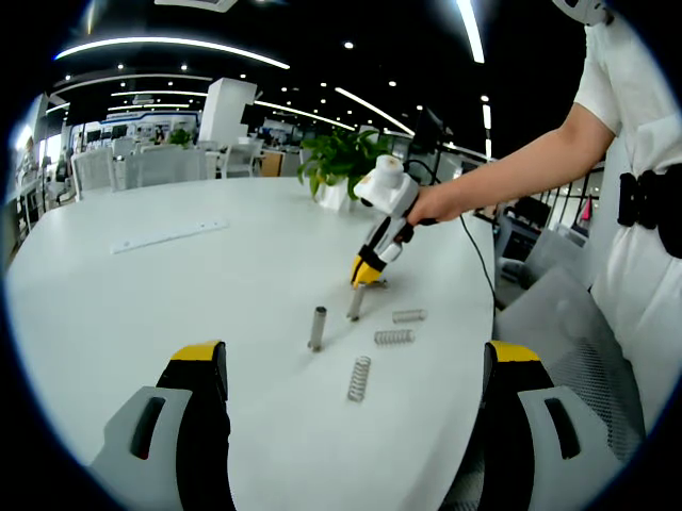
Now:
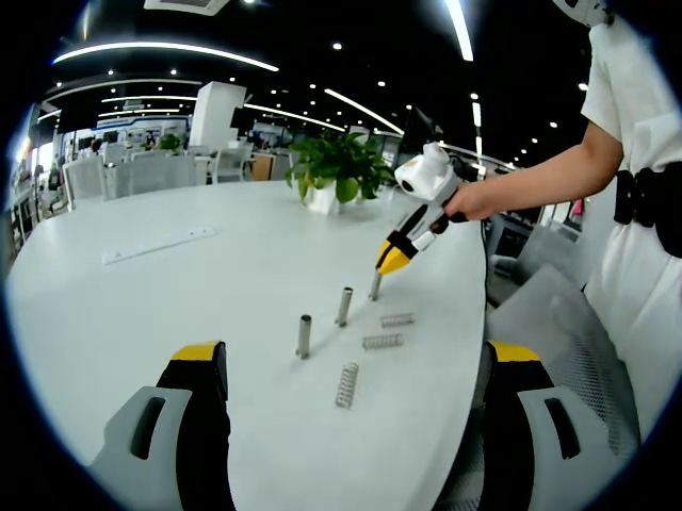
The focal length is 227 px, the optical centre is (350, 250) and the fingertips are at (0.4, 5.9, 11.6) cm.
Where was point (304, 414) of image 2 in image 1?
[314, 408]
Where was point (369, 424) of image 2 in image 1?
[379, 418]
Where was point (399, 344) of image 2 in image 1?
[410, 340]
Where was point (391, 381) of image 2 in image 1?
[402, 376]
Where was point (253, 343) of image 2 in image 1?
[261, 338]
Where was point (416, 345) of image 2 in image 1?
[426, 341]
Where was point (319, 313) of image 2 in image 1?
[330, 307]
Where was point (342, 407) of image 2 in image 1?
[353, 401]
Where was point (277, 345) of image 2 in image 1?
[287, 339]
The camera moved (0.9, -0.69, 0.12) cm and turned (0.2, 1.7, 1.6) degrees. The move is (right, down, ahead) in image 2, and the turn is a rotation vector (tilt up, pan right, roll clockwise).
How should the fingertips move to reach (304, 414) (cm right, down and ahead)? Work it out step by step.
In image 1: (314, 408)
Lens distortion: too large to triangulate
Depth ~ 16.5 cm
Right of the camera ~ -4.3 cm
Down from the camera ~ 15.1 cm
Offset = (right, down, depth) - fingertips = (-4.3, 15.1, 16.5) - (0.4, 5.9, 11.6) = (-4.7, 9.2, 4.9) cm
Between the fingers? no
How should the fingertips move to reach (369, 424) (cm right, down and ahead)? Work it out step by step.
In image 1: (379, 418)
Lens distortion: too large to triangulate
Depth ~ 16.7 cm
Right of the camera ~ 1.7 cm
Down from the camera ~ 16.4 cm
Offset = (right, down, depth) - fingertips = (1.7, 16.4, 16.7) - (0.4, 5.9, 11.6) = (1.3, 10.5, 5.1) cm
Between the fingers? no
